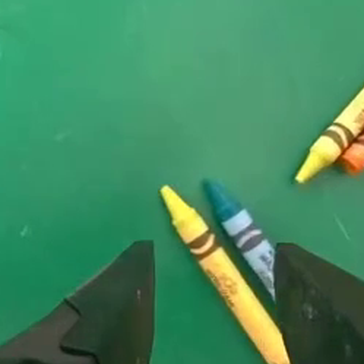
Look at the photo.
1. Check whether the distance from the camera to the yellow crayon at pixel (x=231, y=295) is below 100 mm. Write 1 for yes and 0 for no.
0
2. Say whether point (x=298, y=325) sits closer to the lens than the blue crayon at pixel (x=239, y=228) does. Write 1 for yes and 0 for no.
1
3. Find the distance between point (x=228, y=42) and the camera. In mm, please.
153
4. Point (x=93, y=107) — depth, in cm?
14.6
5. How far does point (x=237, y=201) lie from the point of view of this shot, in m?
0.150
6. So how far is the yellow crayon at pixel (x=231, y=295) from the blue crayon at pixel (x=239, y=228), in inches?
0.8
